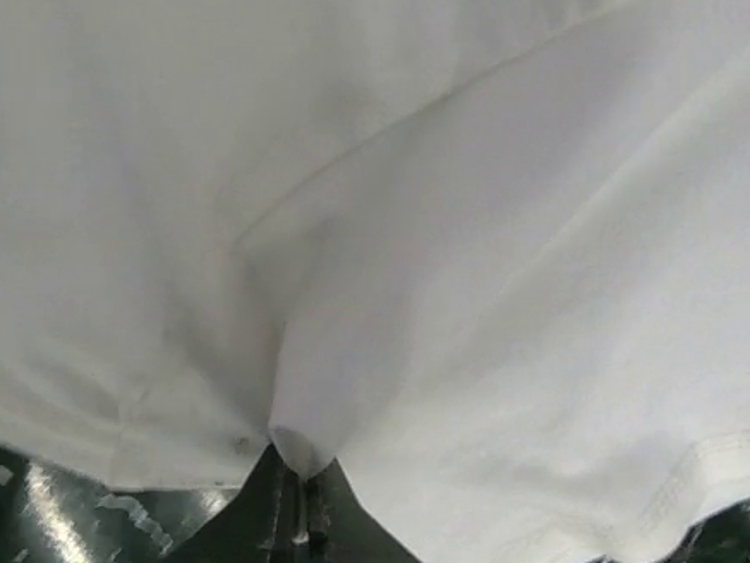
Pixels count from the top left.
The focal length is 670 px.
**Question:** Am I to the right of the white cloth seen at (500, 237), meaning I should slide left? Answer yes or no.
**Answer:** no

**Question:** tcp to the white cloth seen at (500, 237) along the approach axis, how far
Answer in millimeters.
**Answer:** The white cloth seen at (500, 237): 21 mm.

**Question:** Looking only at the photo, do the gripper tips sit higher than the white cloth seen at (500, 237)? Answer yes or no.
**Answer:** No.

